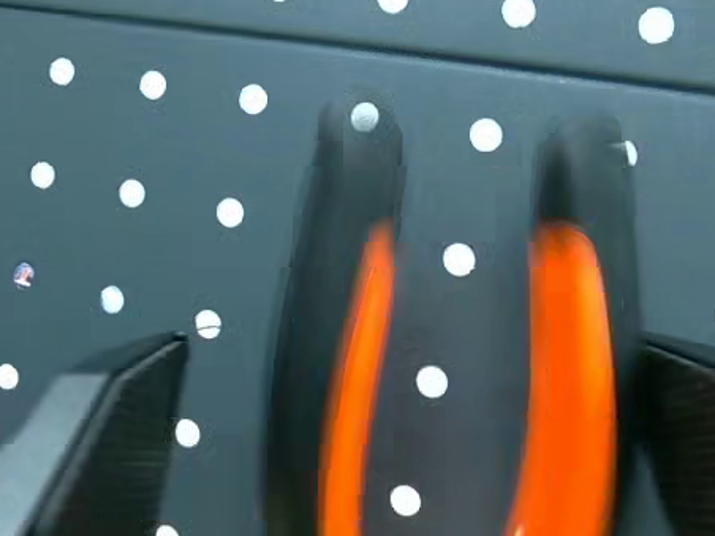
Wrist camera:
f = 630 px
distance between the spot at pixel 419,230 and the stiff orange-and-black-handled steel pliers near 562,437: 6 centimetres.
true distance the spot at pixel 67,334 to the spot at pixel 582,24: 14 centimetres.
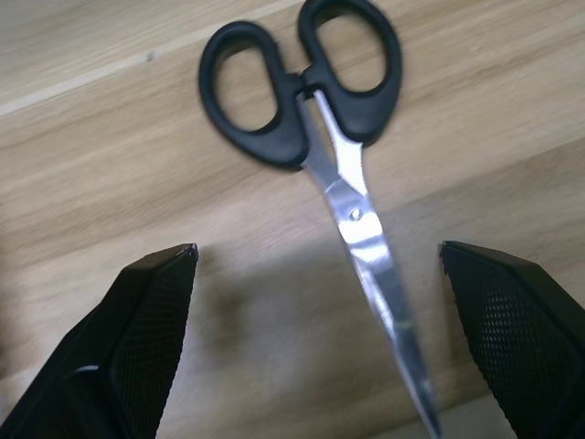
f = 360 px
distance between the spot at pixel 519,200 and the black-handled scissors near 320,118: 7 centimetres.
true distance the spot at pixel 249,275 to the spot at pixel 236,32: 8 centimetres.
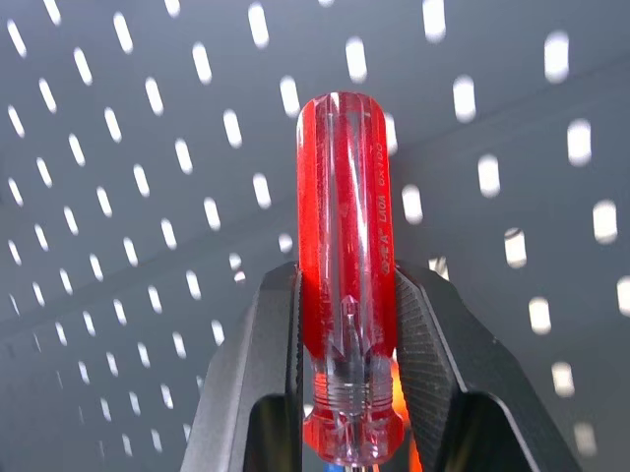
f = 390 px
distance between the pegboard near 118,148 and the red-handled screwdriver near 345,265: 12 centimetres.
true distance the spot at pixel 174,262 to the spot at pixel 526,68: 14 centimetres.
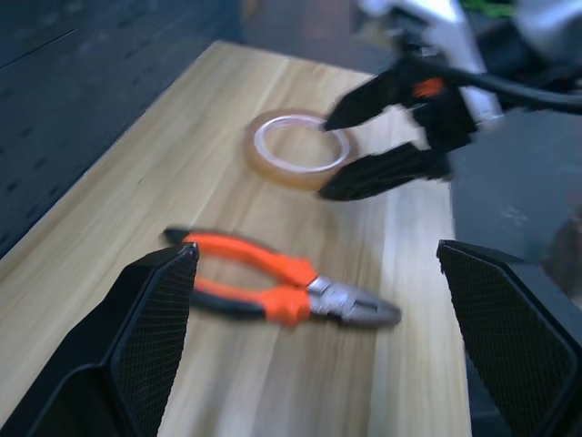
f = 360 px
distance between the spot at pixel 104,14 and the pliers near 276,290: 25 centimetres.
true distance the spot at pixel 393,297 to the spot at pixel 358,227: 6 centimetres.
